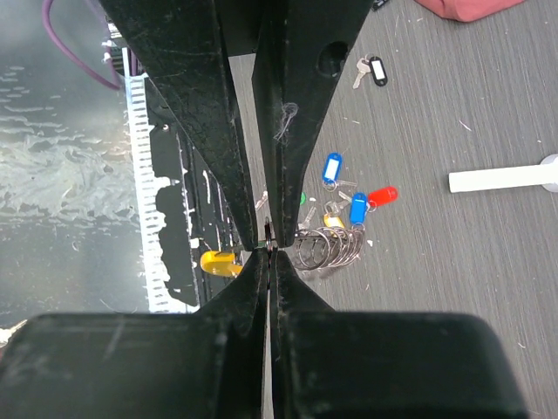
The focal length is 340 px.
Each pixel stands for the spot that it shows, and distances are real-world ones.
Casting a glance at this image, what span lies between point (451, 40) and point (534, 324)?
1.497 feet

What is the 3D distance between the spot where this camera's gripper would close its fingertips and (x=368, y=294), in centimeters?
38.9

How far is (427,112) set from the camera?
1.738 feet

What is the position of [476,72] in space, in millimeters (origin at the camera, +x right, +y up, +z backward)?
(322, 224, -540)

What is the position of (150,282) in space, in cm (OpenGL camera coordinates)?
(-17.5, -9.7, -48.3)

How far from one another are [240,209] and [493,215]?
531mm

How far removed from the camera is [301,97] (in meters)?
0.091

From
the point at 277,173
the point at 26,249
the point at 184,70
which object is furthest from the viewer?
the point at 26,249

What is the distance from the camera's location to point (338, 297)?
495mm

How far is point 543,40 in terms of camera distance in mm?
552

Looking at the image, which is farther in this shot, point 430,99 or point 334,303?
point 430,99

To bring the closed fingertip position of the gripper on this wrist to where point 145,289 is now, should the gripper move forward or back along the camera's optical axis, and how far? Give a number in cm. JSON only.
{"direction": "forward", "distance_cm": 33.2}

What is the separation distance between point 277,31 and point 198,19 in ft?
0.075

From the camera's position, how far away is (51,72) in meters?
0.504

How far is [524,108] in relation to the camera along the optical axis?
53.9cm

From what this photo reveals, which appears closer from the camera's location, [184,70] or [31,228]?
[184,70]

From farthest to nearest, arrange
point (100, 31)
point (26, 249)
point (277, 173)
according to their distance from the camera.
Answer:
point (100, 31)
point (26, 249)
point (277, 173)

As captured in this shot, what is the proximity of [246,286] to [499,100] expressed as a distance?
0.606m

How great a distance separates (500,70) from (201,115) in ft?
2.058

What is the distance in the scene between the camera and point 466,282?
1.664 ft

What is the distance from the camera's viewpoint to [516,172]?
504 mm

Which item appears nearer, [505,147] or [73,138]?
[73,138]

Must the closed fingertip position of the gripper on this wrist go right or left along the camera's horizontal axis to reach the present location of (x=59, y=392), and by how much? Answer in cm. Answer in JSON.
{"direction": "left", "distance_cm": 1.7}

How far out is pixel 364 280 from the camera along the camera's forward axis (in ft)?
1.640

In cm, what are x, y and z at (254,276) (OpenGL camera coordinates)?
(-0.6, -1.9, -10.5)

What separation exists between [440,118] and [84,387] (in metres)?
0.594

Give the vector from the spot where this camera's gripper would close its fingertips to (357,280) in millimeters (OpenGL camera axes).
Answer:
(124, -80, -350)
